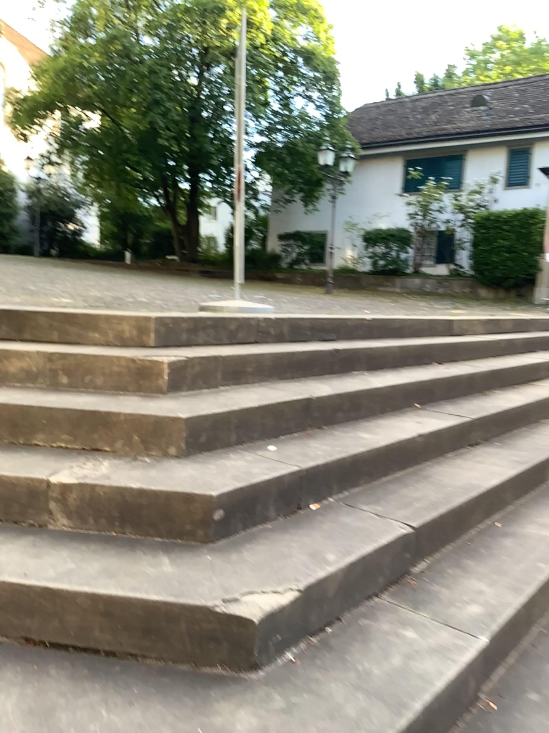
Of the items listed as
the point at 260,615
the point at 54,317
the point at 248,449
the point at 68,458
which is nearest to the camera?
the point at 260,615

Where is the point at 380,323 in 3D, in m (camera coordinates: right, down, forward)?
(0.73, -0.24, 4.19)

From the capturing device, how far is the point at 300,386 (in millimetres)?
2891

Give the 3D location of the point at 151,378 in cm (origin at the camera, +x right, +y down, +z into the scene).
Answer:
(-49, 8, 246)

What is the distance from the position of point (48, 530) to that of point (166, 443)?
46 cm

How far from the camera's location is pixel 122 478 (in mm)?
1815

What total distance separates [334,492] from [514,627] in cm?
70

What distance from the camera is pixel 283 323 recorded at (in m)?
3.44

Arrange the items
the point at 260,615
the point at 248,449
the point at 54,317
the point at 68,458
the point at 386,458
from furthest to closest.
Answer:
the point at 54,317
the point at 386,458
the point at 248,449
the point at 68,458
the point at 260,615

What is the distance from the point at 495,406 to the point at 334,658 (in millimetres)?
2507

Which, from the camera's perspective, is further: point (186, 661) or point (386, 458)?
point (386, 458)

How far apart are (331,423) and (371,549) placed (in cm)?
100

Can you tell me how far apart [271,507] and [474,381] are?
7.86 ft

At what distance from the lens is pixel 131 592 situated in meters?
1.45

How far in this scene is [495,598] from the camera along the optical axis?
185 centimetres

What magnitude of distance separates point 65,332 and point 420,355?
232 cm

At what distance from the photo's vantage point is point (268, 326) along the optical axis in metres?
3.33

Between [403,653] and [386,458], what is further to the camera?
[386,458]

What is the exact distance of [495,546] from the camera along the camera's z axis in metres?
2.22

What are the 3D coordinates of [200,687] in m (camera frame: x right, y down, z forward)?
(-0.16, 0.72, 1.35)

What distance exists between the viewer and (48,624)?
1.48 metres

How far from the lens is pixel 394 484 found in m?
2.41

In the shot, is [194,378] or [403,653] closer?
[403,653]
